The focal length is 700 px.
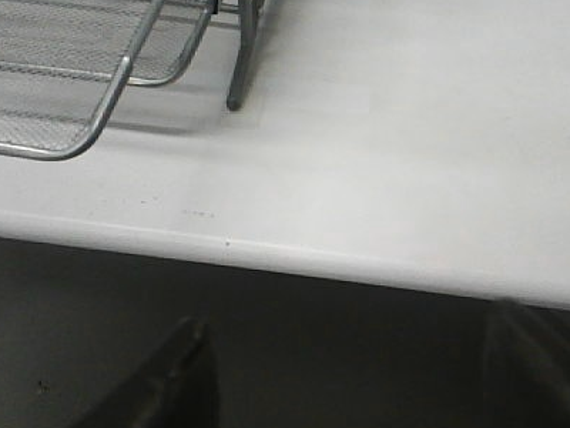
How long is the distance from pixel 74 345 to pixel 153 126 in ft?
2.671

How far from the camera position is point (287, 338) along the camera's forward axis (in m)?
1.121

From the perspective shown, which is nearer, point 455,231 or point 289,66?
point 455,231

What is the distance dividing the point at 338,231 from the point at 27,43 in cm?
28.9

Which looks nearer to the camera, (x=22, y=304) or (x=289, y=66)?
(x=289, y=66)

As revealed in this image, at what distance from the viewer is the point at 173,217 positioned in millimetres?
454

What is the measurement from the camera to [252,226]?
447 mm

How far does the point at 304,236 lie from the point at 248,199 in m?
0.047

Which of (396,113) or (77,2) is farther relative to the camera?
(77,2)

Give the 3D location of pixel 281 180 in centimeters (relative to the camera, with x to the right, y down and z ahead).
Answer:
(-0.2, -2.2, 46.7)

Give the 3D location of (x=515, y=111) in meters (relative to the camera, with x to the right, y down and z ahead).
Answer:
(0.166, -0.073, 0.492)

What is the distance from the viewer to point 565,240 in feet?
1.409

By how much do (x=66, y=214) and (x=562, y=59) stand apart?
0.375 meters

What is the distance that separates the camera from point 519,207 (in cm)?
44.5

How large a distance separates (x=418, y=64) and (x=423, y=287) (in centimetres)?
18.8

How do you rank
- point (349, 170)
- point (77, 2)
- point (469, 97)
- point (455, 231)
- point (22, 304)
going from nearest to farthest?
1. point (455, 231)
2. point (349, 170)
3. point (469, 97)
4. point (77, 2)
5. point (22, 304)

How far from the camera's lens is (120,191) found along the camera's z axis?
0.468 meters

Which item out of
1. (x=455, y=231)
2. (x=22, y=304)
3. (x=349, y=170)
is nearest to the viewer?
(x=455, y=231)

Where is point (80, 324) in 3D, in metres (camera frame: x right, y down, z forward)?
(-0.343, 0.185, 1.239)

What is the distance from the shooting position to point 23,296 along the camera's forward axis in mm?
1273

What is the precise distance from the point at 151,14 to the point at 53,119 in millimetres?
159

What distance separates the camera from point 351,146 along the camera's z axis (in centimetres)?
48.1

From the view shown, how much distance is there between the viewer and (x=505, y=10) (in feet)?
1.826
